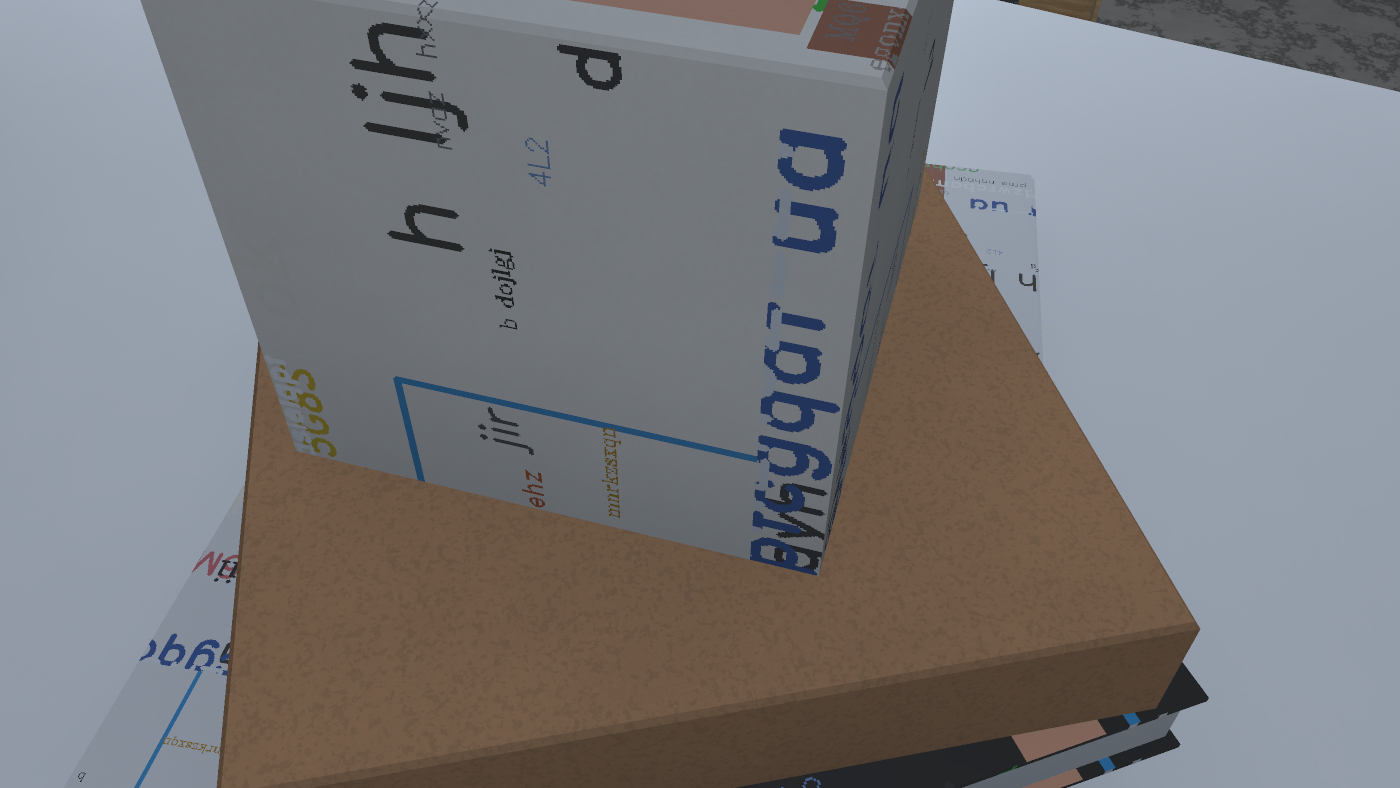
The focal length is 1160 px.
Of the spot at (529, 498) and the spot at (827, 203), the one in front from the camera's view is the spot at (827, 203).
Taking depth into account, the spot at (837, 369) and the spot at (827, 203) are 2.3 centimetres apart.
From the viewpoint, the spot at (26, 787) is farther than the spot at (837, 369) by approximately 6.1 centimetres.
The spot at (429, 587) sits 16.2 centimetres from the camera.
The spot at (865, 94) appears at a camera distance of 11.0 centimetres.
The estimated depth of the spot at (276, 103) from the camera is 13.1 centimetres.
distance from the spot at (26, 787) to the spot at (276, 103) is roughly 13.5 centimetres
